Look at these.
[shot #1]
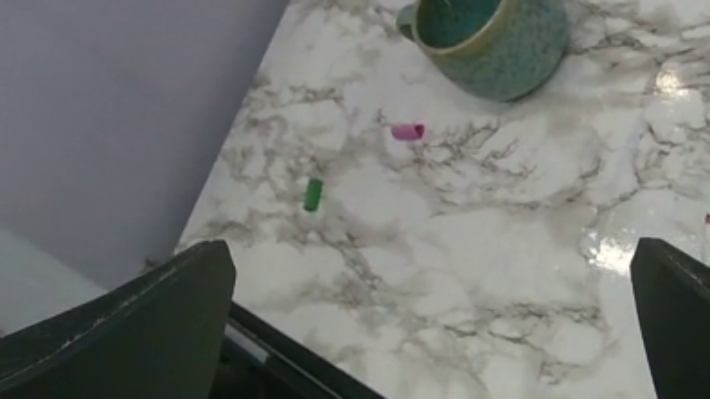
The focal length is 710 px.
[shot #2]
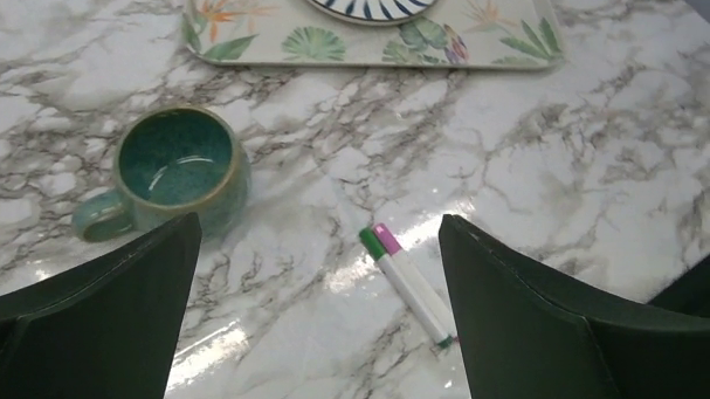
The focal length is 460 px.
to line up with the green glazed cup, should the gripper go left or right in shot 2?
left
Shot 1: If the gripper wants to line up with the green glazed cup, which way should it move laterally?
right
